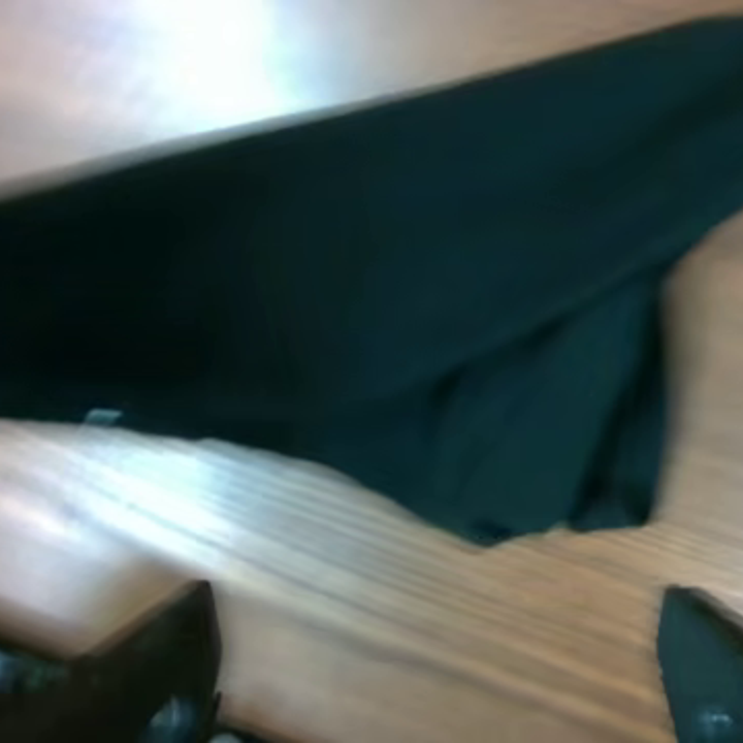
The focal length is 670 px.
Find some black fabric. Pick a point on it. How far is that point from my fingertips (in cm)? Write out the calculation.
Where the fingertips would meet: pixel (452, 615), depth ≈ 9.5 cm
Black fabric: pixel (347, 289), depth ≈ 35.9 cm
Forward = object depth − fingertip depth = 35.9 − 9.5 = 26.4 cm
Right of the fingertips ≈ -5.6 cm
Down from the fingertips ≈ -7.8 cm
Distance = √(forward² + right² + down²) = √(26.4² + (-5.6)² + (-7.8)²) = 28.1 cm
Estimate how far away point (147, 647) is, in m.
0.071
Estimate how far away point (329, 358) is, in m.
0.367
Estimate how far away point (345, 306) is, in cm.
36.1
